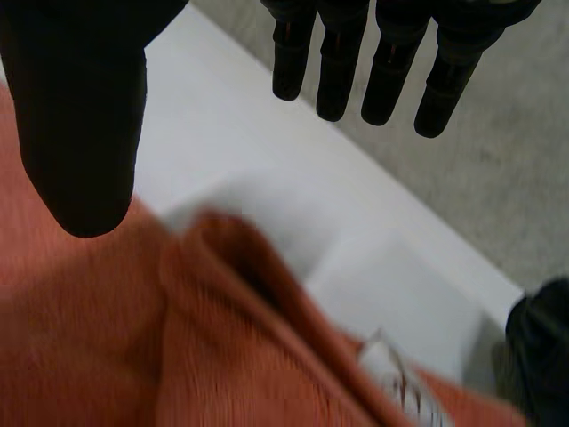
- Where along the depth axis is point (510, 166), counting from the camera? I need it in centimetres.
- Close to 47.7cm.
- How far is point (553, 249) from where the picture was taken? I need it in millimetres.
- Estimated at 493mm.
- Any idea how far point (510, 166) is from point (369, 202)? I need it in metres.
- Around 0.201m, point to point.
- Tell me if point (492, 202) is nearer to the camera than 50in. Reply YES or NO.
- YES
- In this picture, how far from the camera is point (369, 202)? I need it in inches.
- Point (369, 202) sits about 18.9in away.
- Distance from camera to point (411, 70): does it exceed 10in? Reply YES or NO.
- YES
